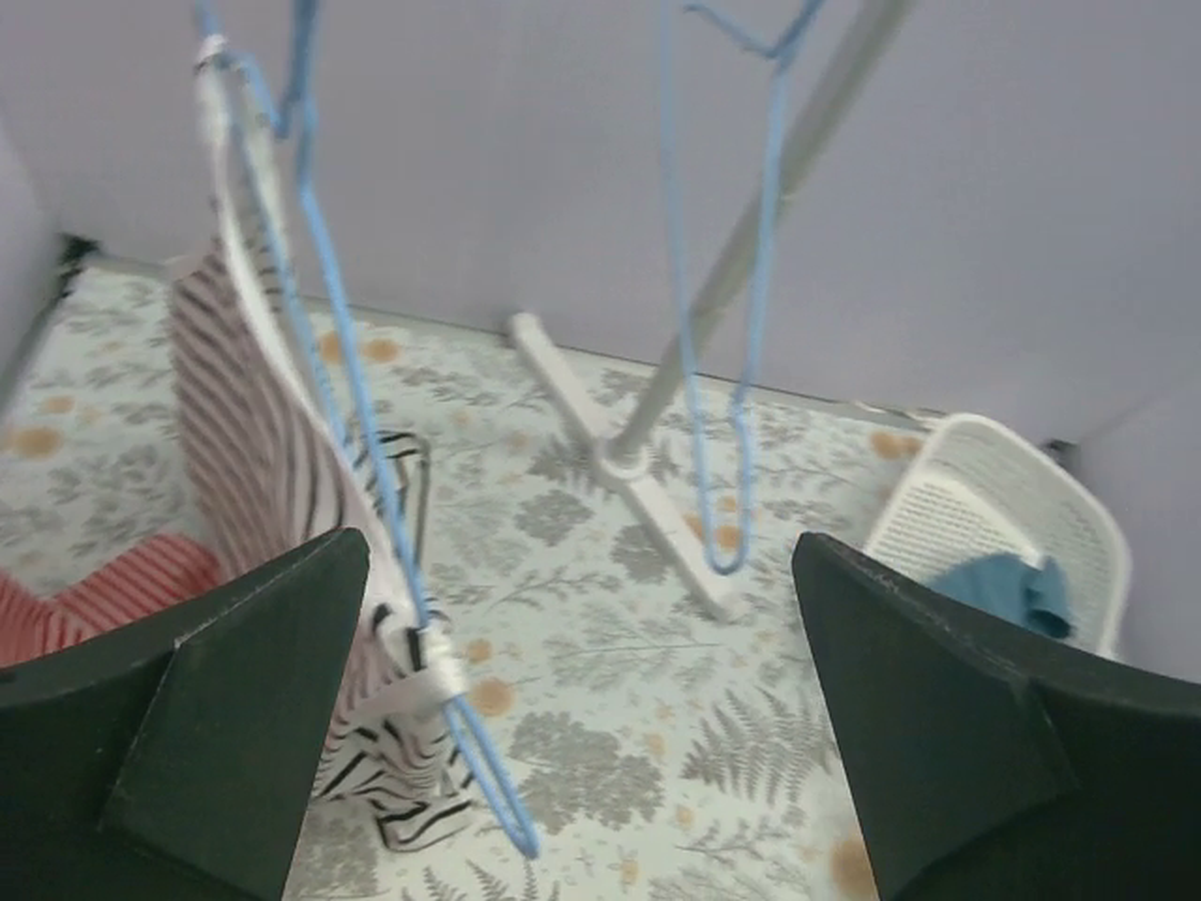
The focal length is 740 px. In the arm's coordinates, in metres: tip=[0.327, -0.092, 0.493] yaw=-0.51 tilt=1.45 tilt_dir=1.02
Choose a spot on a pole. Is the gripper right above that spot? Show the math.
Pole: at (866, 42)
Going straight down, the gripper lands at: (403, 788)
Gap right in the picture ≈ 0.142 m
Gap up in the picture ≈ 0.288 m
Picture right, in the arm's axes = (cos(yaw), sin(yaw)) = (cos(-0.51), sin(-0.51)) = (0.873, -0.488)
Picture up, in the arm's axes = (-sin(yaw), cos(yaw)) = (0.488, 0.873)
Move = gap right × picture right + gap up × picture up = 0.142 × (0.873, -0.488) + 0.288 × (0.488, 0.873) = (0.265, 0.182) m
New position = tip + move = (0.327, -0.092) + (0.265, 0.182) = (0.592, 0.090) m
Distance to move = √(0.265² + 0.182²) = 0.321 m
Lined up (within 0.02 m)? 0.321 ≥ 0.02, so no
